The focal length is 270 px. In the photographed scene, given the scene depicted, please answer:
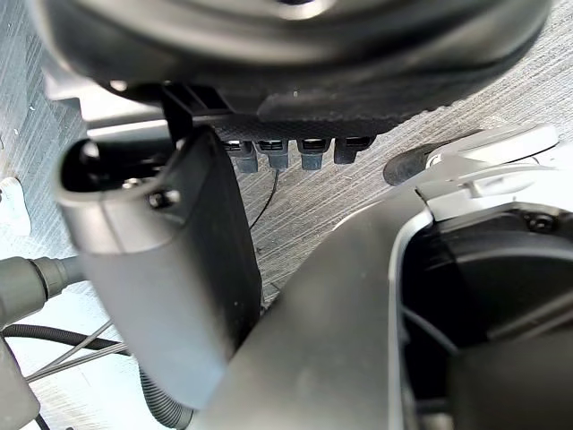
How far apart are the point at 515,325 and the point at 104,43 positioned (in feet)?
0.44

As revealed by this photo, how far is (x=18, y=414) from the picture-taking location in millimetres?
208

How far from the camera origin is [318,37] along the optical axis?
1.67 inches

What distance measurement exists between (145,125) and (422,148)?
0.61 meters

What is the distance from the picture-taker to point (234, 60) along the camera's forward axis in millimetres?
45

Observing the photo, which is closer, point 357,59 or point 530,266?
point 357,59

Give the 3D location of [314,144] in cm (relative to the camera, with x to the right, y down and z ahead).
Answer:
(1.1, -3.5, 12.7)

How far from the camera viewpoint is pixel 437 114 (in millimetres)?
548

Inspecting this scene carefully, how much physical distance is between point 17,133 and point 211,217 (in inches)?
63.33

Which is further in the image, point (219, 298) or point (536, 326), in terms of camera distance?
point (536, 326)

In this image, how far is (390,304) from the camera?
0.204 ft

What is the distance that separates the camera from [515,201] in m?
0.10

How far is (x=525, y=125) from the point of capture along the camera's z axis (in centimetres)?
49.8

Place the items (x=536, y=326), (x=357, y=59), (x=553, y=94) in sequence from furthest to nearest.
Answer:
(x=553, y=94) > (x=536, y=326) > (x=357, y=59)

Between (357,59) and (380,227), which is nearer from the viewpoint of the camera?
(357,59)

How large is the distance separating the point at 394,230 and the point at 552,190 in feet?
0.25

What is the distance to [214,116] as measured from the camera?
0.08 metres

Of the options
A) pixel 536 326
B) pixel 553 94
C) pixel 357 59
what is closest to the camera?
pixel 357 59

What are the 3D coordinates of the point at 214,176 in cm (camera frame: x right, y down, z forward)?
(-1.9, -1.0, 6.8)

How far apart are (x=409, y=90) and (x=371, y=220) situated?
53 millimetres

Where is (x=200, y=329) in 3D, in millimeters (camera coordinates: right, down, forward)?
(-20, 25, 60)

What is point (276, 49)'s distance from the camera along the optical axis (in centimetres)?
4.4

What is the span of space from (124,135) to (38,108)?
1410 millimetres
